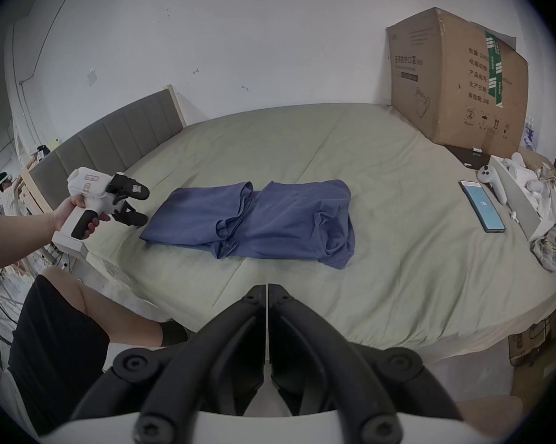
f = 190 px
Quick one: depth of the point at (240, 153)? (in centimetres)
~57.8 centimetres

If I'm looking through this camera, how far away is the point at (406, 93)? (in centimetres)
~62.3 centimetres

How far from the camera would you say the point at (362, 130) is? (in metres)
~0.586 metres

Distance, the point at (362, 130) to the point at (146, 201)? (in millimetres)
~773 millimetres

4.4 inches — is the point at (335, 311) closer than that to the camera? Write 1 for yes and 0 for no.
0

